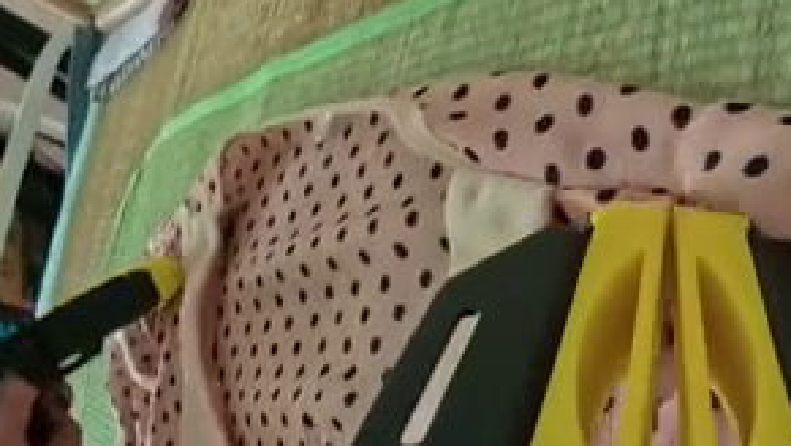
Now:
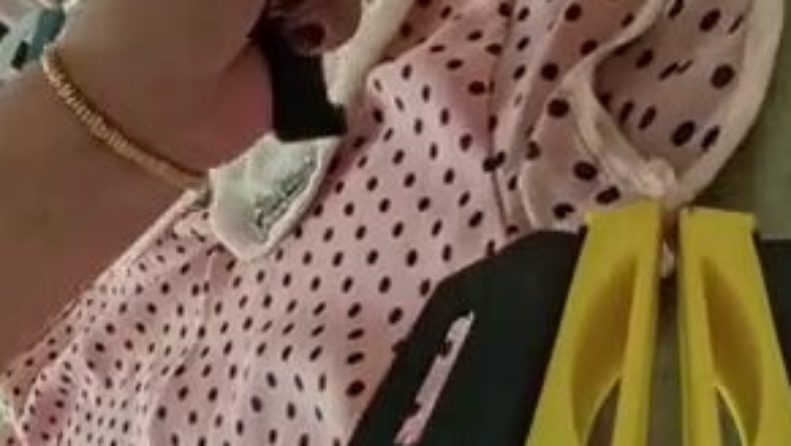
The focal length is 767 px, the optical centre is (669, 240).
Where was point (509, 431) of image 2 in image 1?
on the gripper
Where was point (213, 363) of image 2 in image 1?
out of view
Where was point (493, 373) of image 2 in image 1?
on the gripper
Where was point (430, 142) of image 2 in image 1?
out of view
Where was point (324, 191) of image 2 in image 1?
out of view
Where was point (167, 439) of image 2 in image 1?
out of view
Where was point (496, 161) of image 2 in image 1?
out of view
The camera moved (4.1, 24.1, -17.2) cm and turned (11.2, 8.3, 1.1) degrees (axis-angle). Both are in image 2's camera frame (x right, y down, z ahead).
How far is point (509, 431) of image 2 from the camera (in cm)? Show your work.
In image 1: it moves with the camera, so can't triangulate
Depth ~ 8.2 cm
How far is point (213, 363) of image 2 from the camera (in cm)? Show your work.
In image 1: out of view, so can't triangulate
Depth ~ 35.9 cm
